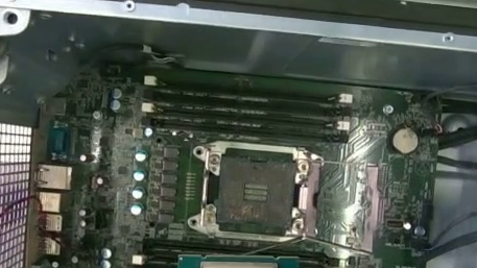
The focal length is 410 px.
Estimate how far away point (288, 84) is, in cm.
32.8
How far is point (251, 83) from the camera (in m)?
0.33
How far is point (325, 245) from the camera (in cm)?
33.3
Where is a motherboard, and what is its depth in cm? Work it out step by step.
Location: (173, 162)
Edges: (43, 210), (431, 212)
Size in pixels = √((431 - 43)² + (212 - 210)²) = 388 px
Actual size ≈ 30.1 cm
Depth = focal length × actual size / size in pixels = 410 × 30.1 / 388 = 31.8 cm
